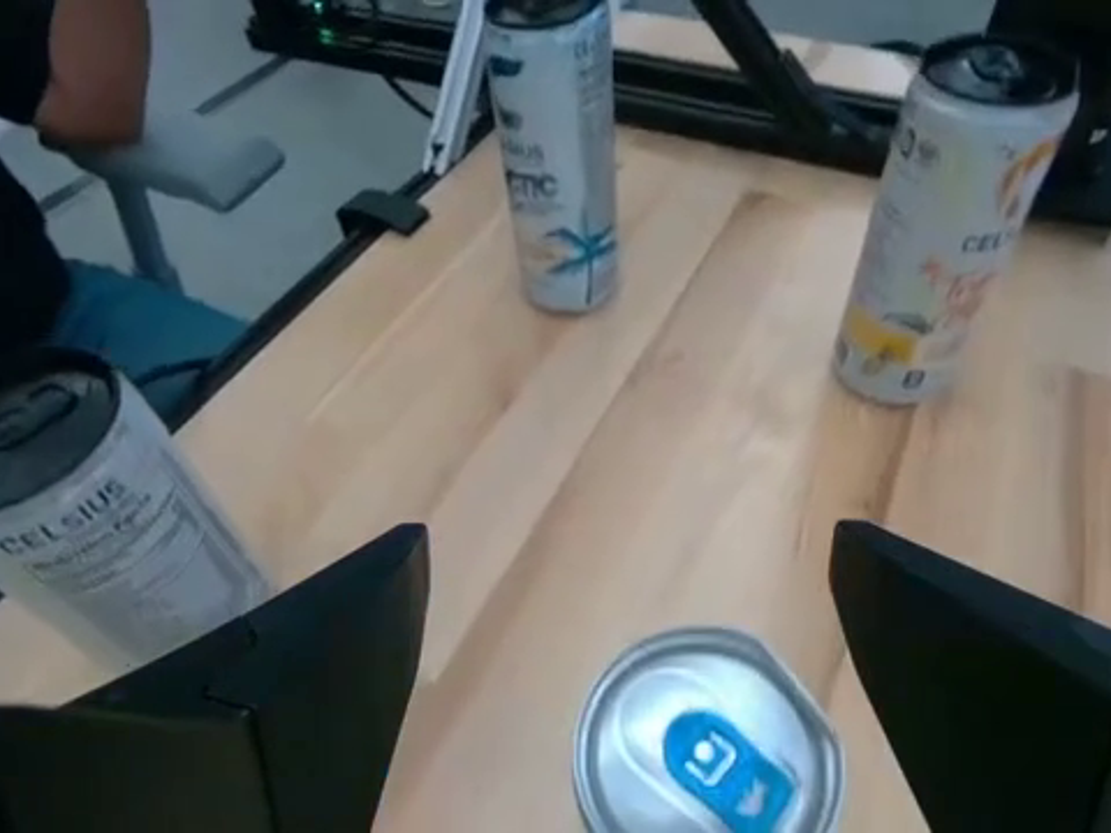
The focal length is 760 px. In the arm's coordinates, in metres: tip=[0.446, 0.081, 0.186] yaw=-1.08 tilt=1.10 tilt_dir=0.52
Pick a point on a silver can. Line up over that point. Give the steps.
Silver can: pixel (704, 741)
Going straight down, the gripper lands at: (631, 704)
Error right in the picture ≈ 0.014 m
Error up in the picture ≈ -0.008 m
Picture right, in the arm's axes = (cos(yaw), sin(yaw)) = (cos(-1.08), sin(-1.08)) = (0.471, -0.882)
Picture up, in the arm's axes = (-sin(yaw), cos(yaw)) = (0.882, 0.471)
Move = error right × picture right + error up × picture up = 0.014 × (0.471, -0.882) + (-0.008) × (0.882, 0.471) = (0.000, -0.016) m
Target = tip + move = (0.446, 0.081) + (0.000, -0.016) = (0.446, 0.065) m
Distance to move = √(0.000² + (-0.016)²) = 0.016 m
Lined up before the move (within 0.02 m)? 0.016 < 0.02, so yes
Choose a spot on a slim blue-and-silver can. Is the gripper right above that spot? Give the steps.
Slim blue-and-silver can: pixel (552, 54)
Going straight down, the gripper lands at: (631, 704)
Error right in the picture ≈ -0.021 m
Error up in the picture ≈ 0.266 m
Picture right, in the arm's axes = (cos(yaw), sin(yaw)) = (cos(-1.08), sin(-1.08)) = (0.471, -0.882)
Picture up, in the arm's axes = (-sin(yaw), cos(yaw)) = (0.882, 0.471)
Move = error right × picture right + error up × picture up = -0.021 × (0.471, -0.882) + 0.266 × (0.882, 0.471) = (0.225, 0.144) m
Target = tip + move = (0.446, 0.081) + (0.225, 0.144) = (0.671, 0.225) m
Distance to move = √(0.225² + 0.144²) = 0.267 m
Lined up (within 0.02 m)? 0.267 ≥ 0.02, so no
